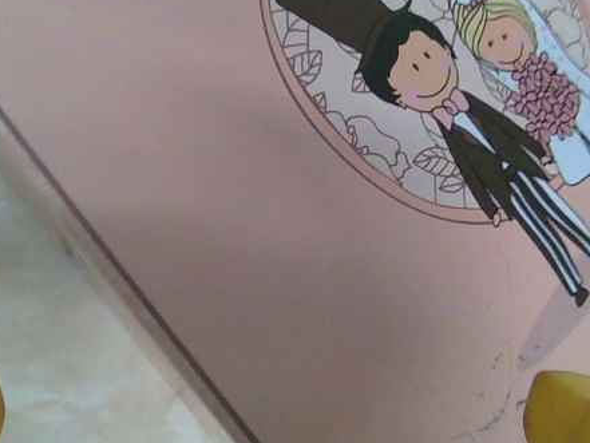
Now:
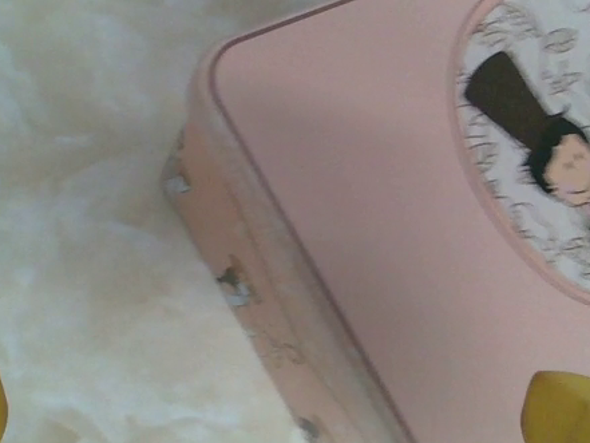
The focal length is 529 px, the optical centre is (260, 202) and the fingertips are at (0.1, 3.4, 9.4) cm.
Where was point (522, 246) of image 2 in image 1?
[365, 166]
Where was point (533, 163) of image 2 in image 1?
[366, 70]
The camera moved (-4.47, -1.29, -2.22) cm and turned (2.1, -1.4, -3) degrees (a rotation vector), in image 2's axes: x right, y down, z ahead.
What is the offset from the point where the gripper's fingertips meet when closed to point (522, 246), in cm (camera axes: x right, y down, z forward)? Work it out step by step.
In image 1: (365, 166)
Lens distortion: small
With the camera's turn undone = (365, 166) rotated by (-2.1, 1.4, 3) degrees = (380, 191)
Parallax in x = 380 - 522 = -142 px
Pixels from centre = 380 - 260 = 120 px
Depth = (focal length · move right - pixels from centre · move ahead) / parallax = (529 · (-4.47) - 120 · (-2.22)) / (-142) = (-2364.63 - (-266.4)) / (-142) = -2098.23 / (-142) = 14.8 cm
Right of the camera = (x - centre x) · depth / focal length = (522 - 260) · 14.8 / 529 = 7.3 cm
Down from the camera = (y - centre y) · depth / focal length = (246 - 202) · 14.8 / 529 = 1.2 cm
Offset = (right, down, depth) - fingertips = (7.3, 1.2, 14.8) - (0.1, 3.4, 9.4) = (7.2, -2.2, 5.4) cm
Between the fingers? no
